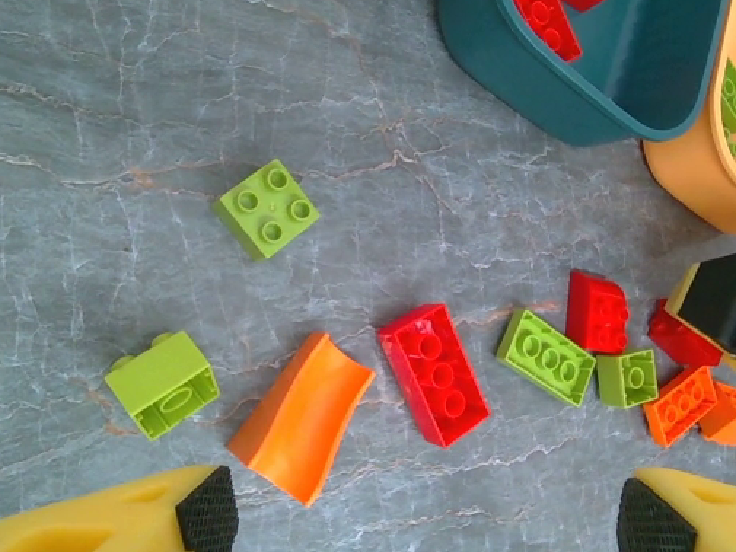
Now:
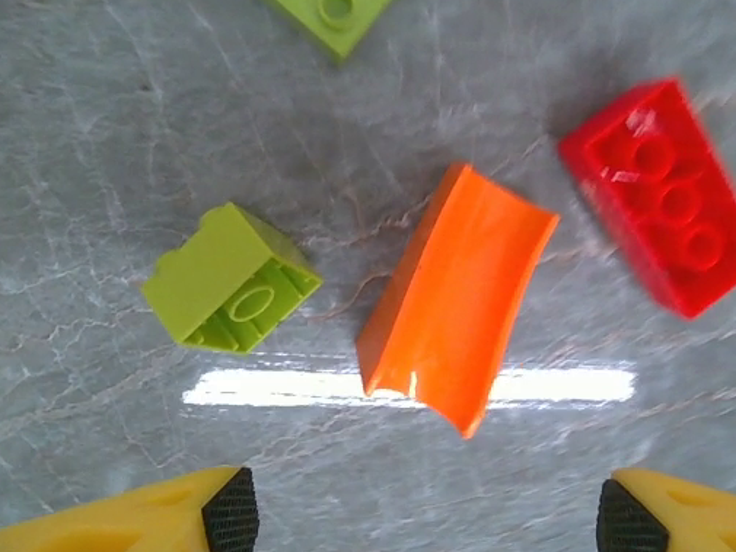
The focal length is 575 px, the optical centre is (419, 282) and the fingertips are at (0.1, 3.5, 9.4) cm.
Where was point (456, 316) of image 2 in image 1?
[307, 427]
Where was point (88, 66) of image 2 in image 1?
[92, 228]
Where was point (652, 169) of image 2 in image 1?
[429, 353]
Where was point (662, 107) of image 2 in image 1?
[436, 319]
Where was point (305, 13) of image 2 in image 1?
[252, 231]
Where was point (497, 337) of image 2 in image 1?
[330, 448]
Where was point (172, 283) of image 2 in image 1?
[131, 376]
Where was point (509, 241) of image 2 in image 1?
[343, 385]
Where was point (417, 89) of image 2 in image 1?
[299, 284]
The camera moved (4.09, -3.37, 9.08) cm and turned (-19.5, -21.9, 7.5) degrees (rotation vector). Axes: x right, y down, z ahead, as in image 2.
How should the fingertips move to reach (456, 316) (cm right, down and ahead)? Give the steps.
Same point in image 1: (307, 427)
Lens distortion: small
Without the rotation = (307, 427) rotated by (19.5, 21.9, -7.5) degrees = (538, 225)
Shift in y = 225 − 316 = -91 px
Pixels from centre = 225 − 282 = -57 px
Depth = (focal length × move down − pixels from centre × move ahead) / shift = (575 × (-3.37) − (-57) × 9.08) / (-91) = (-1937.75 − (-517.56)) / (-91) = -1420.19 / (-91) = 15.6 cm
Right of the camera = (x − centre x) × depth / focal length = (456 − 419) × 15.6 / 575 = 1.0 cm
Down from the camera = (y − centre y) × depth / focal length = (316 − 282) × 15.6 / 575 = 0.9 cm
Offset = (right, down, depth) − fingertips = (1.0, 0.9, 15.6) − (0.1, 3.5, 9.4) = (0.9, -2.6, 6.2) cm
Between the fingers? no
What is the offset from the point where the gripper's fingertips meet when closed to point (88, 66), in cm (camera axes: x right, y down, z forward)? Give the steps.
Same point in image 1: (92, 228)
Lens distortion: small
Without the rotation = (92, 228) rotated by (19.5, 21.9, -7.5) degrees = (312, 65)
Shift in x = 312 − 88 = 224 px
Pixels from centre = 312 − 419 = -107 px
Depth = (focal length × move right − pixels from centre × move ahead) / shift = (575 × 4.09 − (-107) × 9.08) / 224 = (2351.75 − (-971.56)) / 224 = 3323.31 / 224 = 14.8 cm
Right of the camera = (x − centre x) × depth / focal length = (88 − 419) × 14.8 / 575 = -8.5 cm
Down from the camera = (y − centre y) × depth / focal length = (66 − 282) × 14.8 / 575 = -5.6 cm
Offset = (right, down, depth) − fingertips = (-8.5, -5.6, 14.8) − (0.1, 3.5, 9.4) = (-8.6, -9.1, 5.4) cm
Between the fingers? no
